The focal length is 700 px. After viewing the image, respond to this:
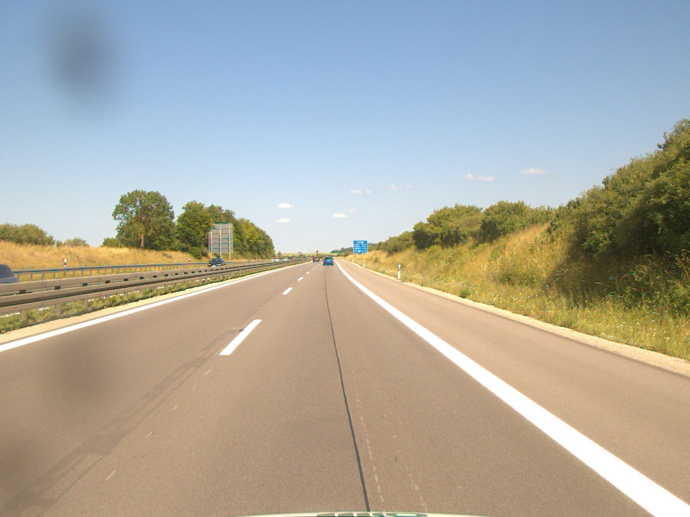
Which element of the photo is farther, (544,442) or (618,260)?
(618,260)

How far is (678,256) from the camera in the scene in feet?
59.9

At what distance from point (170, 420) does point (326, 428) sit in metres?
1.46

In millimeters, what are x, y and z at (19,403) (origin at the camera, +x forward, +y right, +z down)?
(7235, -3398, 1447)

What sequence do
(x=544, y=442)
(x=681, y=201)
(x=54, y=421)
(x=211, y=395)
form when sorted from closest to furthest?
(x=544, y=442) < (x=54, y=421) < (x=211, y=395) < (x=681, y=201)

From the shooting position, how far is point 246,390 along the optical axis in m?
7.94

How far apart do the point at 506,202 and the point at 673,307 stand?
102 ft

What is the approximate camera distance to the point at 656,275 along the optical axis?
1832cm

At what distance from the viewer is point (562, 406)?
741cm

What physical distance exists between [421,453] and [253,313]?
13.6 meters

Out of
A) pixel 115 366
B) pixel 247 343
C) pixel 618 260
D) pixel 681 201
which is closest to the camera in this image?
pixel 115 366

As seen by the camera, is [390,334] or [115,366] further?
[390,334]

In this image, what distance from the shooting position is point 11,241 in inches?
2434

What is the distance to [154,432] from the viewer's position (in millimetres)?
6104

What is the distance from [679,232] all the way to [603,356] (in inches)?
326

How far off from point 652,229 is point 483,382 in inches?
510

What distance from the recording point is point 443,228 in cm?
6732

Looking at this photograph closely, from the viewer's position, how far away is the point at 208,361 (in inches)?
404

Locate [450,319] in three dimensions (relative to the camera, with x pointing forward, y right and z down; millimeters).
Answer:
(17932, 2691, 1481)

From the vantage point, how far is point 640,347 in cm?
1306

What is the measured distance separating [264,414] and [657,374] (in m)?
5.77

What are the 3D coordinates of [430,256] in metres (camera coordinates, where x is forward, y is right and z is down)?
(60.65, 7.39, -0.21)

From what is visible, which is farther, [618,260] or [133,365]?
[618,260]
